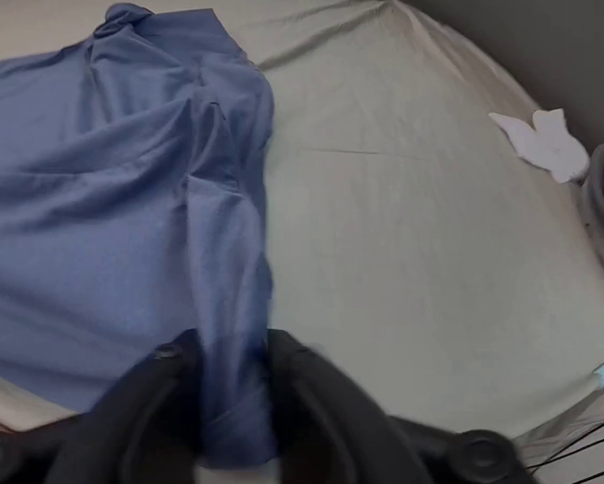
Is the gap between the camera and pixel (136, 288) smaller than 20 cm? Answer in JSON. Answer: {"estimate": true}
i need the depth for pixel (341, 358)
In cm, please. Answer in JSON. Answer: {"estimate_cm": 14.3}
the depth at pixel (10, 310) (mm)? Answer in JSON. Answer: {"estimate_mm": 106}
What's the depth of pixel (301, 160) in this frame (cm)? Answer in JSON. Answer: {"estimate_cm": 21.2}
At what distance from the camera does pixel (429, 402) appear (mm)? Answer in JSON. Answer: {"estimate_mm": 138}
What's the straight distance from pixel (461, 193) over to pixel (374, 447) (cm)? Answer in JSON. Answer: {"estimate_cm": 22.3}
